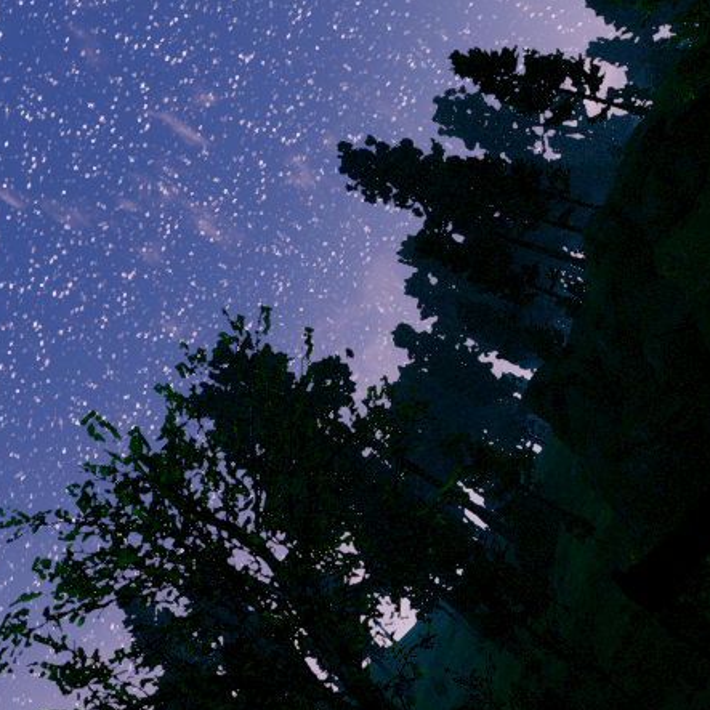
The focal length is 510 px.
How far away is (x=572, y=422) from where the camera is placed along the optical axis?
39201mm

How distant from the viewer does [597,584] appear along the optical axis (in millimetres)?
38582

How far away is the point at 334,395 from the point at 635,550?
46446 millimetres

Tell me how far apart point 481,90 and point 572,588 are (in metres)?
43.9

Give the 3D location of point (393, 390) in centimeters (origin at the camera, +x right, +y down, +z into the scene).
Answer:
(132, 117, 1810)

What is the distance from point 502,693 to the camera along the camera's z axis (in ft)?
202

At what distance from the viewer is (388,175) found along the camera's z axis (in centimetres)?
6653

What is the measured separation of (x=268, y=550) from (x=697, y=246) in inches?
1184

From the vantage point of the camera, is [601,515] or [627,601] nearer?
[627,601]

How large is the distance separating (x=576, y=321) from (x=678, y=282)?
10.7m

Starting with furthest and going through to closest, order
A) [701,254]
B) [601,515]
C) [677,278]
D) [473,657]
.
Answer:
[473,657] → [601,515] → [677,278] → [701,254]

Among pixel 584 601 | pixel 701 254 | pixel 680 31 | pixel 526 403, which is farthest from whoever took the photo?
pixel 526 403

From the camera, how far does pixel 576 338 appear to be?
43035 millimetres

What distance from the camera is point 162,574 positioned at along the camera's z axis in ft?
30.7

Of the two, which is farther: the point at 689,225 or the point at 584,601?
the point at 584,601

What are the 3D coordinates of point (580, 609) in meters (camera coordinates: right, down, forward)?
(16.85, 18.92, 39.98)

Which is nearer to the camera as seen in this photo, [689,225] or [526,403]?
[689,225]

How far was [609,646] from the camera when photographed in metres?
31.1

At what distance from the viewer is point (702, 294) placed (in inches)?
1035

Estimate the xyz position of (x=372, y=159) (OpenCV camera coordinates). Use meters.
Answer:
(2.44, -28.10, 71.94)

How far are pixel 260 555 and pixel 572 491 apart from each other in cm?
5626

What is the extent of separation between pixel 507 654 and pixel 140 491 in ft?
222

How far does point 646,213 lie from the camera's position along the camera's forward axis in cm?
3164
